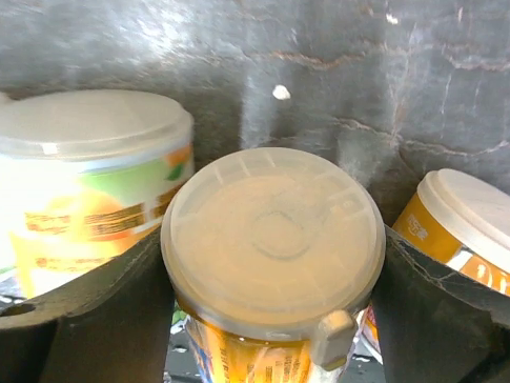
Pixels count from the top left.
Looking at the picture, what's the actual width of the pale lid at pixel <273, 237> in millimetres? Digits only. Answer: 62
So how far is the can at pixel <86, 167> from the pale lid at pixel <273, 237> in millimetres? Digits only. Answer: 61
